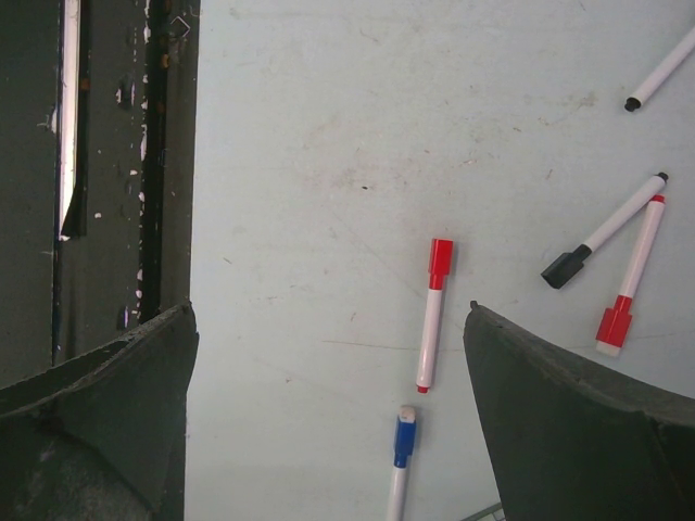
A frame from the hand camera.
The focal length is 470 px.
> If the photo were rotated 90 degrees counterclockwise, would the red-capped marker near (440, 254) appear below or above the black-capped white marker near (565, 266)?
Below
> If this photo were flipped horizontally, which side of the black-capped white marker near (565, 266) would the red-capped marker near (440, 254) appear on, left or right?
Right
